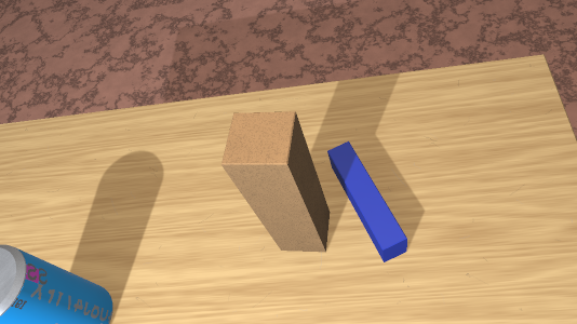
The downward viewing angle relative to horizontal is 55 deg.
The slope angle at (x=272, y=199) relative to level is 90 deg.
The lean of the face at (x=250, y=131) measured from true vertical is 90 deg.
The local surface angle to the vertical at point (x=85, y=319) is 0 deg.
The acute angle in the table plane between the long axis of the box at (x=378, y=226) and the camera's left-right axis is 69 deg.
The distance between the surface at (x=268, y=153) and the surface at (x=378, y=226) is 15 cm.
